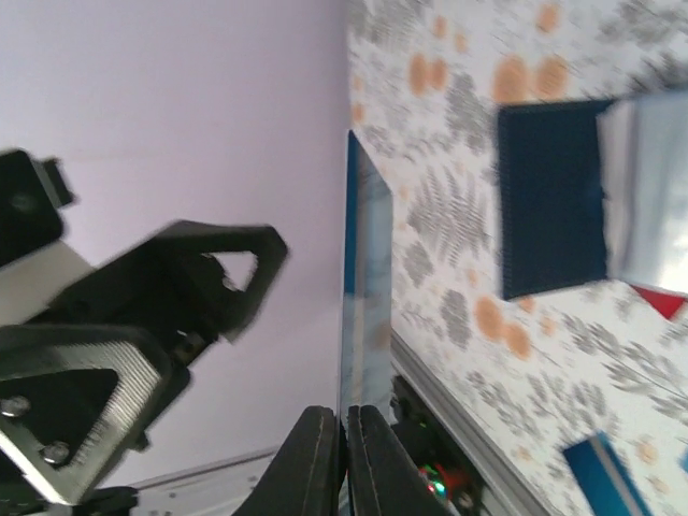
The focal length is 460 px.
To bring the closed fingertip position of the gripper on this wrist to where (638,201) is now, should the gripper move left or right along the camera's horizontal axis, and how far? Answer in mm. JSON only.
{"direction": "right", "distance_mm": 150}

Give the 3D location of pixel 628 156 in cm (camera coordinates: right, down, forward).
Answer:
(14.8, -5.3, 24.0)

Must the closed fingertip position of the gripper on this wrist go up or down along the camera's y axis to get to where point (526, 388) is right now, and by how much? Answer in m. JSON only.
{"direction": "down", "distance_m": 0.072}

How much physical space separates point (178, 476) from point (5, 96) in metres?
0.655

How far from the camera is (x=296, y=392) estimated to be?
847mm

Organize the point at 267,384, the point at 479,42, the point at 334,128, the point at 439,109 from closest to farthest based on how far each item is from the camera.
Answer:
the point at 479,42 < the point at 439,109 < the point at 334,128 < the point at 267,384

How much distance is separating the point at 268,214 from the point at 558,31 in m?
0.498

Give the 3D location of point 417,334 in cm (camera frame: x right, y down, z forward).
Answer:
(9.0, 9.4, 56.7)

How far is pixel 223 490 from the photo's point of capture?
2.396 feet

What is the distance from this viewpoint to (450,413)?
511mm

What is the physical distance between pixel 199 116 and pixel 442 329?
0.429 m

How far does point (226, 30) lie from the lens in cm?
60.7

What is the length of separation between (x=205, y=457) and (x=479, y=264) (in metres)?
0.652

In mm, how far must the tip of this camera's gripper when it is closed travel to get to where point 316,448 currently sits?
25

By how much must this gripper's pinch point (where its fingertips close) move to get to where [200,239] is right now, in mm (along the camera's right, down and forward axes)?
(-65, -43, 110)

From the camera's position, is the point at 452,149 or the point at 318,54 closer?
the point at 452,149

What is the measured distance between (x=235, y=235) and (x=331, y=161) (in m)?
0.544

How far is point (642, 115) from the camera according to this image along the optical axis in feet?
0.756

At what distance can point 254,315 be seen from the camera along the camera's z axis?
21.5 centimetres

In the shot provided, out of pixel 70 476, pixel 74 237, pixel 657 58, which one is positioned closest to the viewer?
pixel 70 476

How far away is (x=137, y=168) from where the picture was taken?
62.7 centimetres

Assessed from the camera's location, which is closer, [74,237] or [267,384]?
[74,237]

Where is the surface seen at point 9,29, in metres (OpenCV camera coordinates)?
(-0.390, -0.266, 0.529)

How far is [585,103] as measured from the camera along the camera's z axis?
0.241 metres

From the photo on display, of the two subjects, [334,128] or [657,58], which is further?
[334,128]

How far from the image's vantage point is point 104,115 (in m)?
0.592

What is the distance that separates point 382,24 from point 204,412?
660 mm
